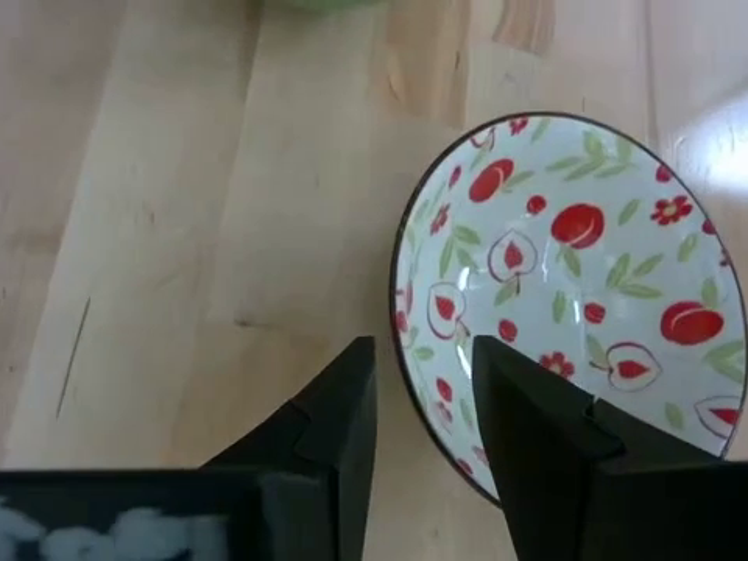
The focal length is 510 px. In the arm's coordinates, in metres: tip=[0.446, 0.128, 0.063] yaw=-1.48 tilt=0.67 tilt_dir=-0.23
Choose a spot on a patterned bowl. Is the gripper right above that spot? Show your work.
Patterned bowl: at (577, 296)
Going straight down, the gripper lands at: (415, 372)
Error right in the image ≈ 0.079 m
Error up in the image ≈ 0.034 m
Image right, in the arm's axes = (cos(yaw), sin(yaw)) = (cos(-1.48), sin(-1.48)) = (0.091, -0.996)
Image up, in the arm's axes = (-sin(yaw), cos(yaw)) = (0.996, 0.091)
Move = error right × image right + error up × image up = 0.079 × (0.091, -0.996) + 0.034 × (0.996, 0.091) = (0.041, -0.076) m
Target = tip + move = (0.446, 0.128) + (0.041, -0.076) = (0.487, 0.052) m
Length of the move = √(0.041² + (-0.076)²) = 0.086 m
Lined up (within 0.02 m)? 0.086 ≥ 0.02, so no
